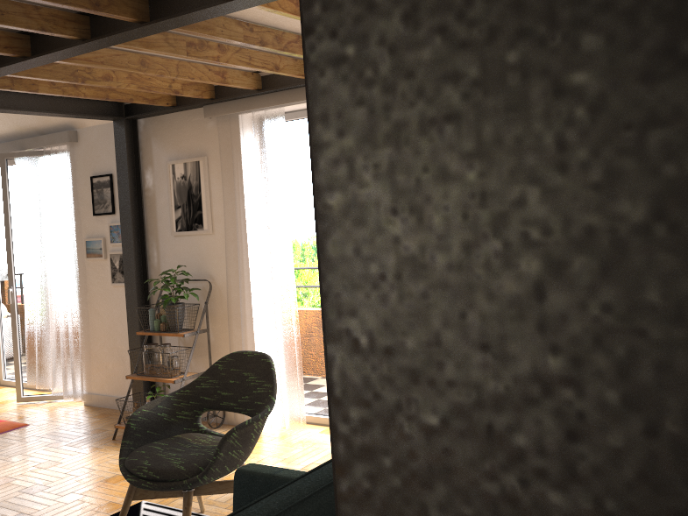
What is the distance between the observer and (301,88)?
16.6 feet

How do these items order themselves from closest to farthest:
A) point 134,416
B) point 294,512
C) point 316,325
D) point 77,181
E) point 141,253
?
point 294,512
point 134,416
point 316,325
point 141,253
point 77,181

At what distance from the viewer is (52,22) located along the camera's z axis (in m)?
3.27

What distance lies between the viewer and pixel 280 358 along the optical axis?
17.5 feet

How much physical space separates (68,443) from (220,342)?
1.28m

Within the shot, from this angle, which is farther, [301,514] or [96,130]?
[96,130]

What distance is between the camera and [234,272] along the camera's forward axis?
560 centimetres

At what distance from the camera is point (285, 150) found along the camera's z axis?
5265 mm

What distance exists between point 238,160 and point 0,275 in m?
3.58

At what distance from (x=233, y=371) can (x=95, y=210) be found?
302 centimetres

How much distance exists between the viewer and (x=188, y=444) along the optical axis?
12.2 feet

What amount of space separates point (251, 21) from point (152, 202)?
2.57 m

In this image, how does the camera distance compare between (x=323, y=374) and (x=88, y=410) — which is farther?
(x=88, y=410)

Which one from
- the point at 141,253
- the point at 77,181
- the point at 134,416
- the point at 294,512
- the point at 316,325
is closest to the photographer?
the point at 294,512

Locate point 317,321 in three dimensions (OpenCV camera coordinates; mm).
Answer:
(-191, 447, 5561)

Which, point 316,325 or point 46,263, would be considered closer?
point 316,325

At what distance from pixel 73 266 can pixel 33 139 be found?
1.19 m

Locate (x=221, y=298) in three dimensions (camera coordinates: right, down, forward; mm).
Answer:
(-911, 298, 5732)

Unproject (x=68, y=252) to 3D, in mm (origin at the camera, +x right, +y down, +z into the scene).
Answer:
(-2372, -43, 6582)

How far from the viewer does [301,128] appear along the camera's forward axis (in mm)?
5492

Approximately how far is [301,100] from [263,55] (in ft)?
2.03

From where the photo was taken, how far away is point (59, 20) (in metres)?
3.30

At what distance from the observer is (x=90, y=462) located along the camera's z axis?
5059 millimetres
